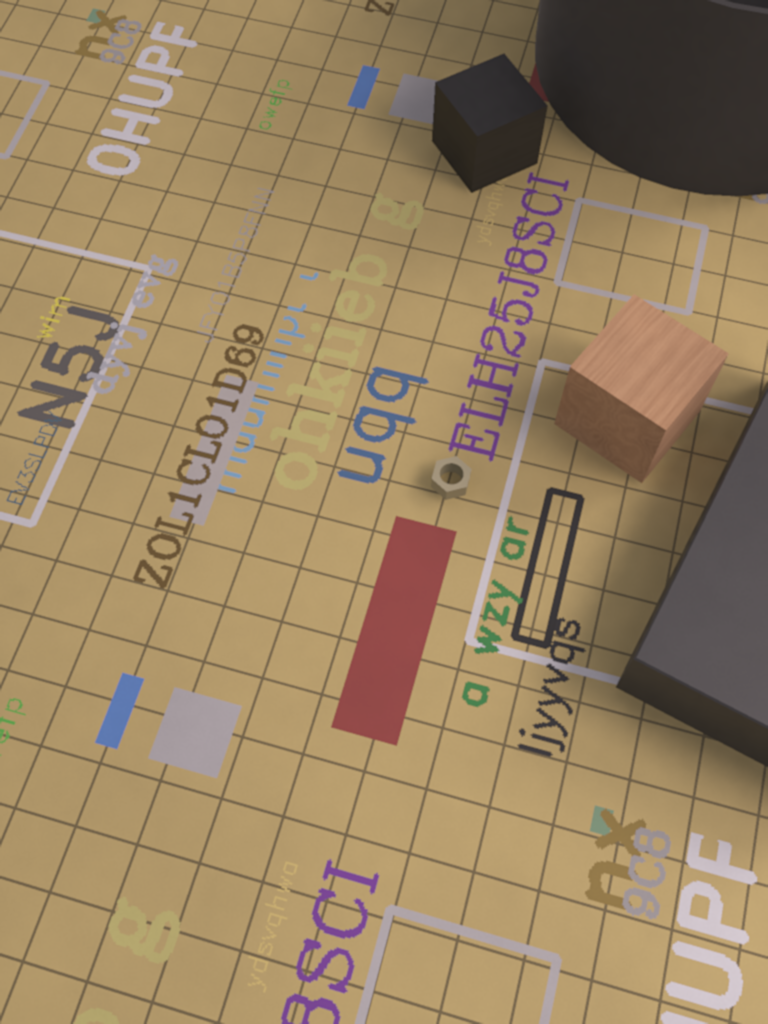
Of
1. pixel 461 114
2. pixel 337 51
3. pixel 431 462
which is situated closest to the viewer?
pixel 431 462

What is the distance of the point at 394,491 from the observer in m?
0.514

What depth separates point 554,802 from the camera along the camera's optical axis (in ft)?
1.491

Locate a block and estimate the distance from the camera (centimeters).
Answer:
[638, 387], 48.1 centimeters

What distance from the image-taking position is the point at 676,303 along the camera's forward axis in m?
0.558

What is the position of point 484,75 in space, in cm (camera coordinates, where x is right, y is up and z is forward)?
(5.0, 21.7, 56.8)

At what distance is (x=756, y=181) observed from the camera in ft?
1.894

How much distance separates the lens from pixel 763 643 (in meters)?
0.442

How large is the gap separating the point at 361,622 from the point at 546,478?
10.8 cm

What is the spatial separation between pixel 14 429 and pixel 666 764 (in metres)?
0.324

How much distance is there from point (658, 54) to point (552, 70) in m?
0.085

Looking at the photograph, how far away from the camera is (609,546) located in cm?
50.2

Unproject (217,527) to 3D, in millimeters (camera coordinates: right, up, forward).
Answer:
(-74, -7, 506)

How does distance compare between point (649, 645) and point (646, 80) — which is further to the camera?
point (646, 80)

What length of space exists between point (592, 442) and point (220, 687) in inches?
7.80

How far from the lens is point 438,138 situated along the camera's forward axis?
0.593m

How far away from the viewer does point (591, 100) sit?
575 mm
